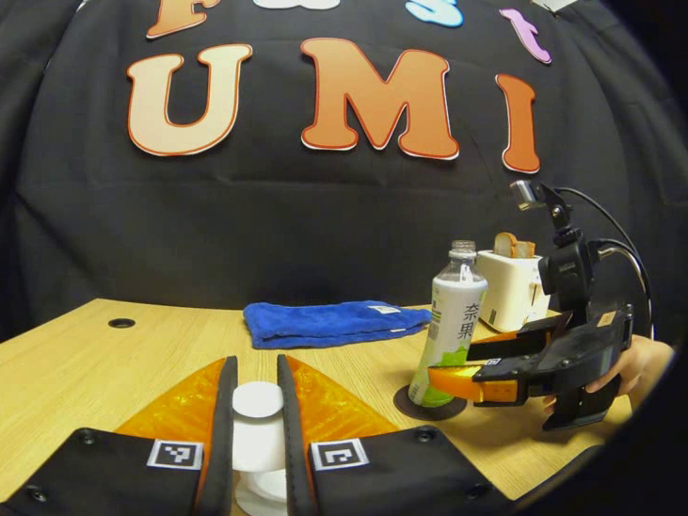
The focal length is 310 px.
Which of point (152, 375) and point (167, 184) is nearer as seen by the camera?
point (152, 375)

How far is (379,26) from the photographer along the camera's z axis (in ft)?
1.840

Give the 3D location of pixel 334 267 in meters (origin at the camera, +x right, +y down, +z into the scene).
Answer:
(-0.020, 0.025, 0.675)

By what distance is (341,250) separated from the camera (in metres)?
0.667

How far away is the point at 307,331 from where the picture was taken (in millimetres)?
515

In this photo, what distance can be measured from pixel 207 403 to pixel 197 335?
468 mm

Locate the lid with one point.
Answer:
(258, 443)

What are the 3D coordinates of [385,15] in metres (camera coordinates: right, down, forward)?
(0.185, -0.707, 0.556)

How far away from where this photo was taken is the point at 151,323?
1.696 feet

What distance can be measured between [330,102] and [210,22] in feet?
1.424

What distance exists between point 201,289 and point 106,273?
0.263 m

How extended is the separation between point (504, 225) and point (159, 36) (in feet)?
3.524

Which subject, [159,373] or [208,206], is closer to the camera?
[159,373]

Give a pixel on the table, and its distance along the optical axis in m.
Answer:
[45,386], 0.206 m

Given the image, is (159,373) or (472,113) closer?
(159,373)

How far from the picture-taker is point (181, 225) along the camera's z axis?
589 mm

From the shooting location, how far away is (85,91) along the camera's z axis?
1.487ft

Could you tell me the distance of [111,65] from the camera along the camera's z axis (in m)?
0.462

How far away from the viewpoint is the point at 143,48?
475 millimetres
